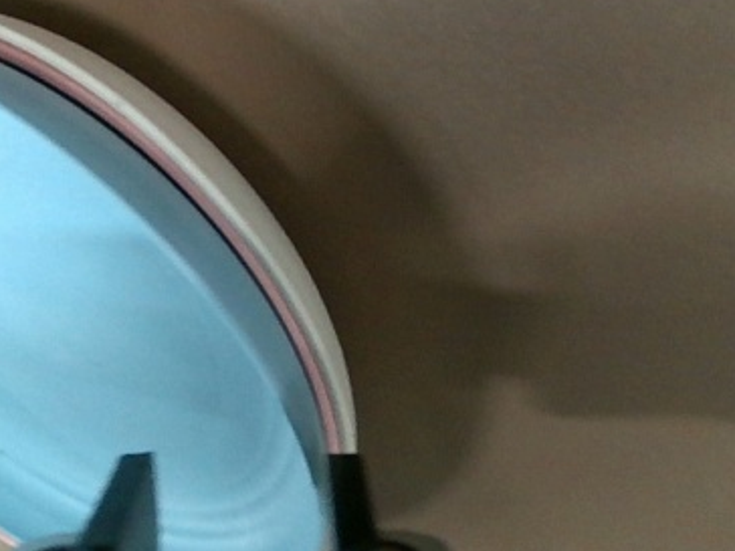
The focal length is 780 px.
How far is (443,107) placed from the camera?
156 millimetres

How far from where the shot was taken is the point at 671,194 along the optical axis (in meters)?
0.149

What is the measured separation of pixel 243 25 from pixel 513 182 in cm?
6.5

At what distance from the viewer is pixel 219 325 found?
19.0 centimetres

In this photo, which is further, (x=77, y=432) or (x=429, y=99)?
(x=77, y=432)

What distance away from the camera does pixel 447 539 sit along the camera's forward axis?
0.232 meters

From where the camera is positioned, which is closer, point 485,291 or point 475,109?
point 475,109

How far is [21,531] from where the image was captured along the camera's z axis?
0.850 ft

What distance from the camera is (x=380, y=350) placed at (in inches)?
7.86

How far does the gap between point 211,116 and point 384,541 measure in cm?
10.2

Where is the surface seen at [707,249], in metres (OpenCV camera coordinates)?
(0.063, -0.005, 0.152)

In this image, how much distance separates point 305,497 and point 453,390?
4.5 cm

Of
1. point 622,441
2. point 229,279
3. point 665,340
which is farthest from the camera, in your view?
point 622,441

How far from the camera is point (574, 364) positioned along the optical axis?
18.1 cm

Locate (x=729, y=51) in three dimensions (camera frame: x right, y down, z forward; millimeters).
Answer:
(59, -37, 130)

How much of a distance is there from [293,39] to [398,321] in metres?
0.072

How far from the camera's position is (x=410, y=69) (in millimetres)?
154

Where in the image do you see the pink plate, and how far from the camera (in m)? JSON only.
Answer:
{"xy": [247, 249], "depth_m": 0.150}
